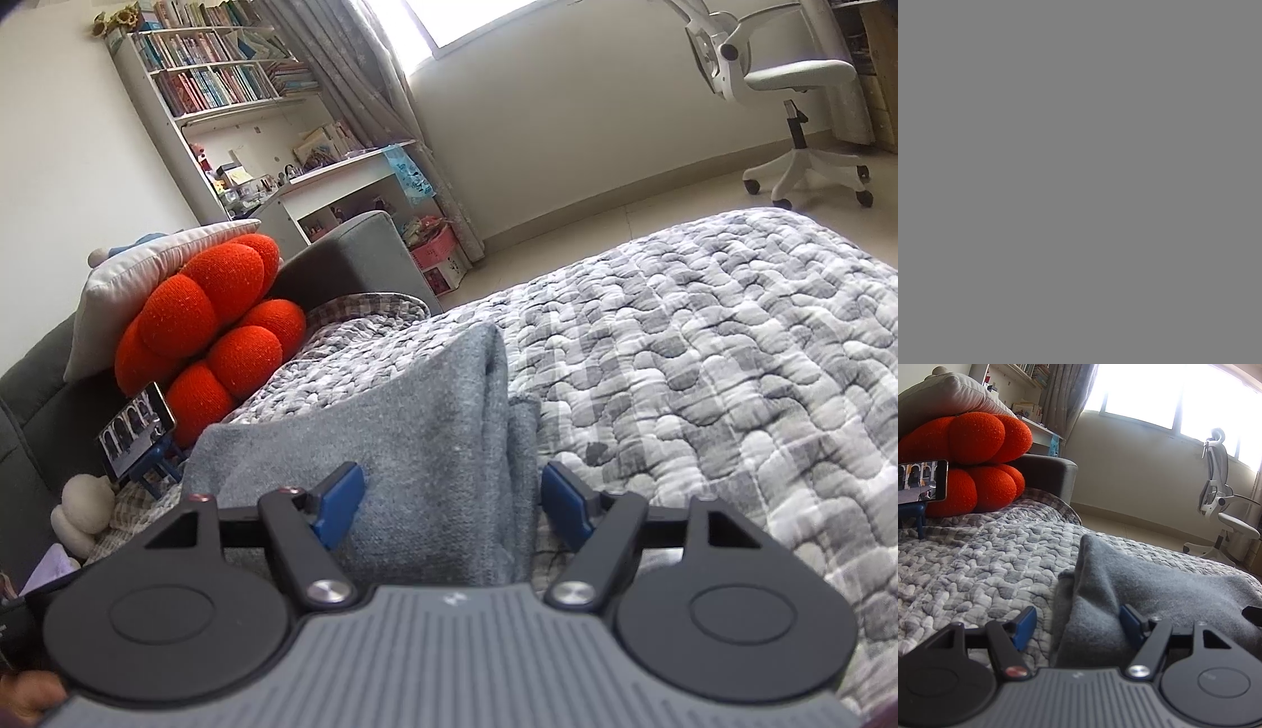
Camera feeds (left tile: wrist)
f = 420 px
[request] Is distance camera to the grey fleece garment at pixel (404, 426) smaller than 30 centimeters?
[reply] yes
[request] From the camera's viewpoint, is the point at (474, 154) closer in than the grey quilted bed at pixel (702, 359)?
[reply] no
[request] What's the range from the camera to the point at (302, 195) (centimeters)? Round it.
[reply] 118
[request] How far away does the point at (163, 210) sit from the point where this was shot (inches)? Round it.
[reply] 43
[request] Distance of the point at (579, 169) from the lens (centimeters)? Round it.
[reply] 176
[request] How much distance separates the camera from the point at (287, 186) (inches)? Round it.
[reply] 43
